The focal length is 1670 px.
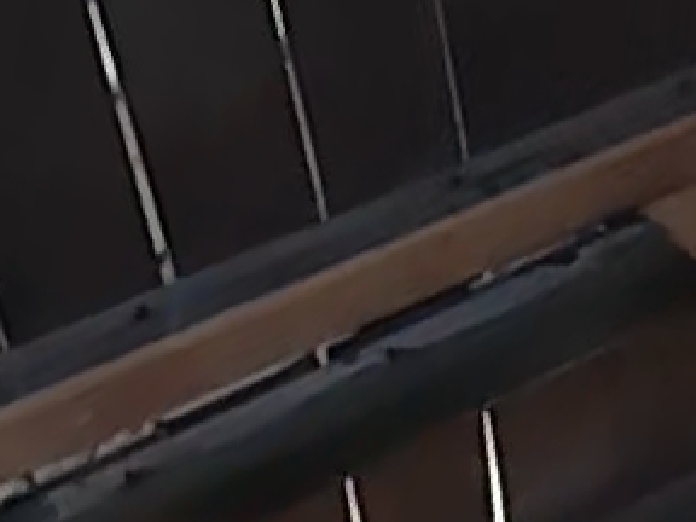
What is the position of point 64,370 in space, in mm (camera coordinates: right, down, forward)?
(-130, 51, 783)

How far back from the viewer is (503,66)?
1086mm

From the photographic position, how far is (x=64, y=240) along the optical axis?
2.532 ft

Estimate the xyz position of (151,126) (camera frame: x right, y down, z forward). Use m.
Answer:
(-0.105, -0.072, 0.914)

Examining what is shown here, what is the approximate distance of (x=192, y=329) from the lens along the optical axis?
30.62 inches

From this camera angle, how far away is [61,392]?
74.1cm

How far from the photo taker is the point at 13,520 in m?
0.751

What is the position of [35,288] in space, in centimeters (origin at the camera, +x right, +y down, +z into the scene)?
(-14.2, 1.3, 77.5)

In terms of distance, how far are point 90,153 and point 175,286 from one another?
0.076 m

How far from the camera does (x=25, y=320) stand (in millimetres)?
778

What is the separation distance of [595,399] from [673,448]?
0.092 m

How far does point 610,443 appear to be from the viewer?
0.909m

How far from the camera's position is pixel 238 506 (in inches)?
31.79

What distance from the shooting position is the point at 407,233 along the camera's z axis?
80.7 cm
